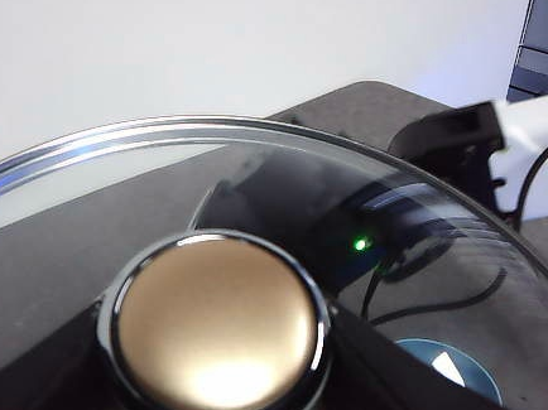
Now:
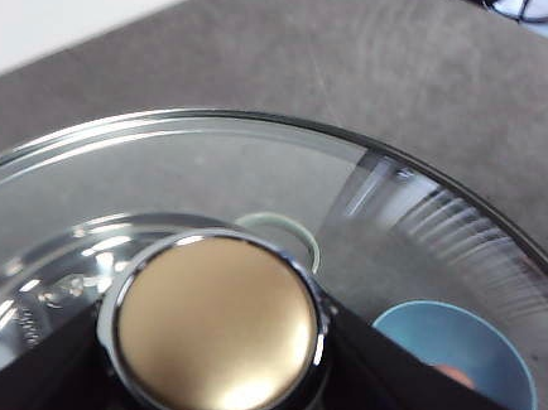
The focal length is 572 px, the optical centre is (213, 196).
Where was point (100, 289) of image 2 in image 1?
hidden
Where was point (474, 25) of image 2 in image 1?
hidden
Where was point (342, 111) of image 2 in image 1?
hidden
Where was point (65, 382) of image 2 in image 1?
on the gripper
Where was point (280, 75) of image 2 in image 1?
hidden
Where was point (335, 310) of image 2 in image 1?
on the gripper
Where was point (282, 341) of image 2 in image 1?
moved
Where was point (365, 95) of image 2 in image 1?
hidden
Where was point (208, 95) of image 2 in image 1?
hidden
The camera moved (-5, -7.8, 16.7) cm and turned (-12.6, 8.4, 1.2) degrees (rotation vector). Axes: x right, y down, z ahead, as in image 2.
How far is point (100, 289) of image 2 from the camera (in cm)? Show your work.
In image 1: hidden, so can't triangulate
Depth ≈ 18.8 cm
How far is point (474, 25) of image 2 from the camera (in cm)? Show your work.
In image 1: hidden, so can't triangulate
Depth ≈ 88.0 cm
